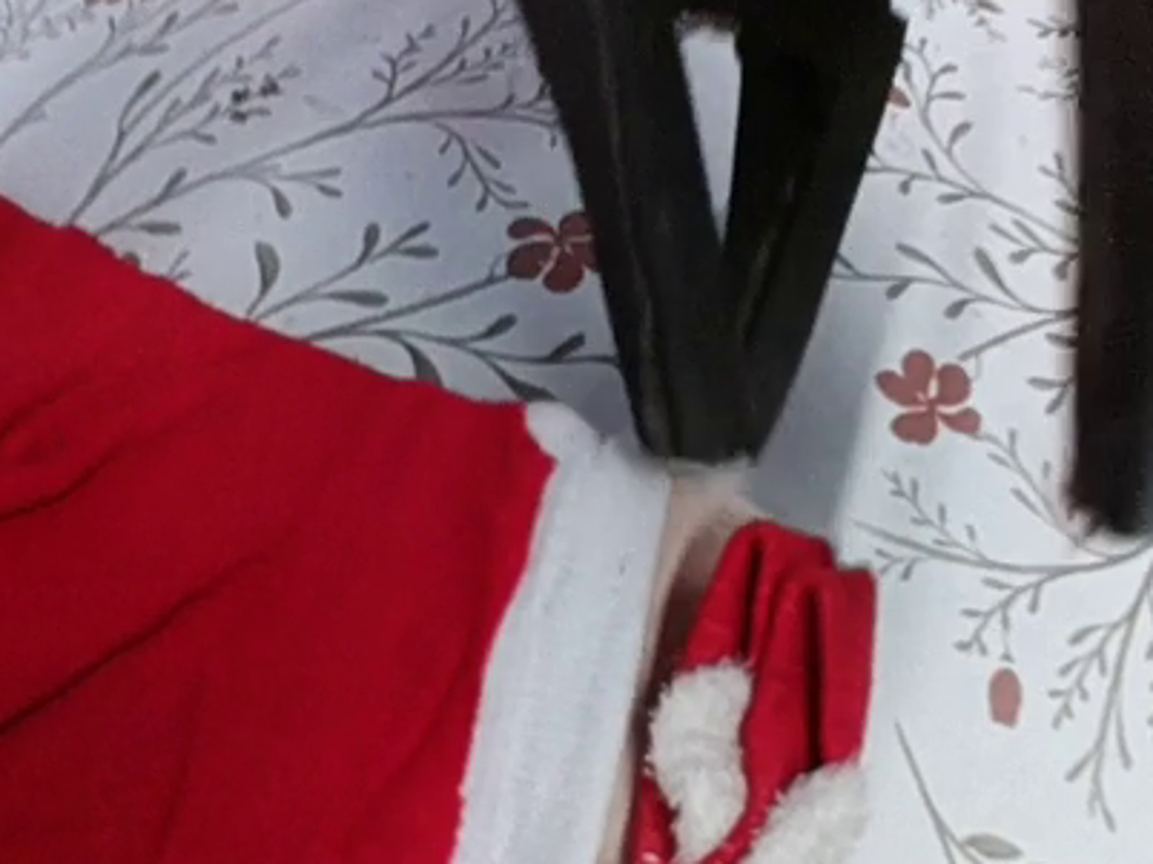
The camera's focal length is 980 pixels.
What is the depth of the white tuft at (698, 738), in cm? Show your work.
Real span ≈ 2.0 cm
Edges: (695, 863), (701, 670)
Apparent span = √((701 - 695)² + (863 - 670)²) = 193 px
Depth = focal length · real span / apparent span = 980 · 2.0 / 193 = 10.2 cm
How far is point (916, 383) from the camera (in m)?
0.152
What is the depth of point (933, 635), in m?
0.130
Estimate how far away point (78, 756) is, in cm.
8.8
